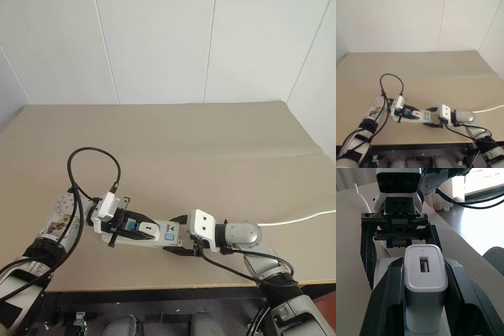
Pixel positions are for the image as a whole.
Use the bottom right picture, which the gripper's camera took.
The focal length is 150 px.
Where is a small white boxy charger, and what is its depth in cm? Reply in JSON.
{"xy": [423, 288], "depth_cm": 7.0}
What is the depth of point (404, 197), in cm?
15.9
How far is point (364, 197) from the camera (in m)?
0.427
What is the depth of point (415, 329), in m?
0.093
